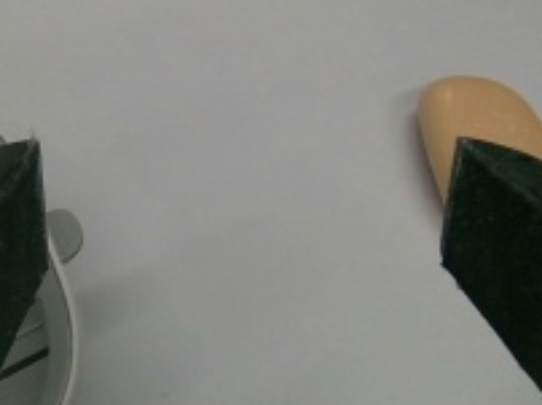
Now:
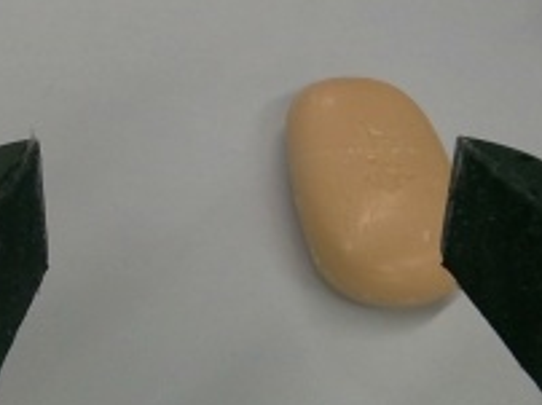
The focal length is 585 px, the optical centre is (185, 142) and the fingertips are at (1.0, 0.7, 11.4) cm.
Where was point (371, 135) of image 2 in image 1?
[485, 126]
